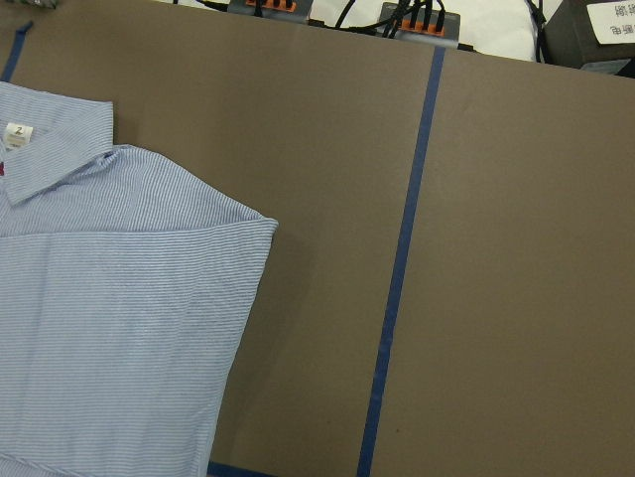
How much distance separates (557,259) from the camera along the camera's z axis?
0.387 meters

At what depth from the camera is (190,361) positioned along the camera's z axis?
1.229 feet

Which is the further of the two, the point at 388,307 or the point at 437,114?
the point at 437,114

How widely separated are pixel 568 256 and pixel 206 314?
0.307 metres

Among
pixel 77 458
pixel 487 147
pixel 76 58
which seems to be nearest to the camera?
pixel 77 458

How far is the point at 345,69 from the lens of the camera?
43.1cm

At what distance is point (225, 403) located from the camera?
36.9cm

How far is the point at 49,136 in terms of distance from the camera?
0.417 m

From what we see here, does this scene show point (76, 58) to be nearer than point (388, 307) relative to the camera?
No

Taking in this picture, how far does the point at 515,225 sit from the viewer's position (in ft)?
1.295

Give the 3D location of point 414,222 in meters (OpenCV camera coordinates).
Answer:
(0.083, -0.013, 0.397)

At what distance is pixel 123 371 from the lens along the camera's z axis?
37.5 centimetres

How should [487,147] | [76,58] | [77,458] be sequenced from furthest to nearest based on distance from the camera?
[76,58]
[487,147]
[77,458]

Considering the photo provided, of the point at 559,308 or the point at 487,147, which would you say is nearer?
the point at 559,308

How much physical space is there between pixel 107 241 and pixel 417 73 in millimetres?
318

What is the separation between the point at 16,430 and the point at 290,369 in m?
0.223

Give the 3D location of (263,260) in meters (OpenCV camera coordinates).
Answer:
(-0.044, 0.019, 0.365)

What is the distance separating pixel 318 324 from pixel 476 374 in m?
0.133

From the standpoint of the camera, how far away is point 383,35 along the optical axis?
0.489 m

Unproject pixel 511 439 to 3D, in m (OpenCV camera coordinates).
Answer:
(0.150, 0.158, 0.357)

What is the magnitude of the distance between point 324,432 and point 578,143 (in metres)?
0.332

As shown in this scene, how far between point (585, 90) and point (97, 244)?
1.508 ft

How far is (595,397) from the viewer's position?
1.189 feet
